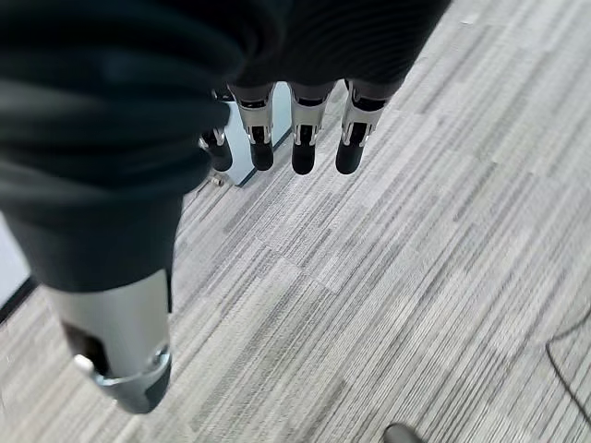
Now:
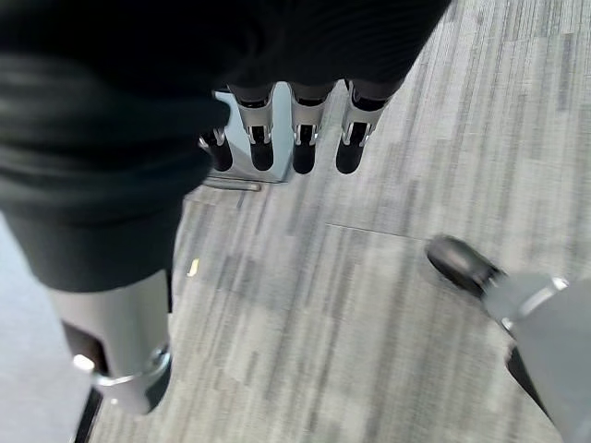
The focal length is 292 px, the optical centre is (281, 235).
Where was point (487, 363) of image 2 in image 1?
[307, 389]
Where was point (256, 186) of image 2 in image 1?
[219, 182]
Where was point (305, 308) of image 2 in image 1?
[206, 297]
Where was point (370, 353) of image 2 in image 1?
[235, 352]
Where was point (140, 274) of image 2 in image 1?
on the gripper
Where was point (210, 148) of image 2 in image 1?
on the gripper
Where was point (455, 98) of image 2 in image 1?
[387, 178]
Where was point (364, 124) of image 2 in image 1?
on the gripper
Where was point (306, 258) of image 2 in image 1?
[226, 257]
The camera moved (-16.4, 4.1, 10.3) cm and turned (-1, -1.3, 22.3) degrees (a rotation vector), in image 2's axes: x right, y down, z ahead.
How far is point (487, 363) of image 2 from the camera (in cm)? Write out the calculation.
In image 1: (307, 389)
Lens distortion: small
Corrected for the turn = (307, 389) rotated by (1, 1.3, -22.3) degrees = (369, 361)
Disparity in x = 369 - 487 = -118 px
Pixels from centre = 369 - 281 = 88 px
Depth = (focal length × move right - pixels from centre × move ahead) / disparity = (292 × (-16.4) - 88 × 10.3) / (-118) = (-4788.8 - 906.4) / (-118) = -5695.2 / (-118) = 48.3 cm
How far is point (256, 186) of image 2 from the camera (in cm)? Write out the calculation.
In image 1: (219, 182)
Lens distortion: small
Corrected for the turn = (219, 182) rotated by (1, 1.3, -22.3) degrees = (209, 203)
Disparity in x = 209 - 256 = -47 px
Pixels from centre = 209 - 281 = -72 px
Depth = (focal length × move right - pixels from centre × move ahead) / disparity = (292 × (-16.4) - (-72) × 10.3) / (-47) = (-4788.8 - (-741.6)) / (-47) = -4047.2 / (-47) = 86.1 cm
